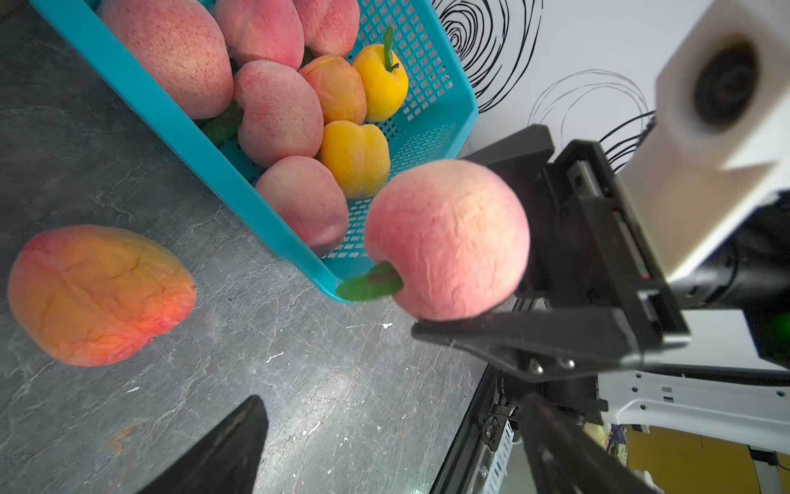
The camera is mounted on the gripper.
Q: Is the orange-red peach at pixel (98, 295) further left than the gripper is? True or false?
A: True
Q: I'm trying to aim at the teal basket at pixel (170, 123) — tell me the sideways and up/down shift. Report lengths in centimeters.
A: Left 10.7cm, then up 7.9cm
Q: Where does the orange-red peach at pixel (98, 295) lie vertically with respect to the gripper's line of approach, according to the wrist camera in centimeters?
A: Up 0.9cm
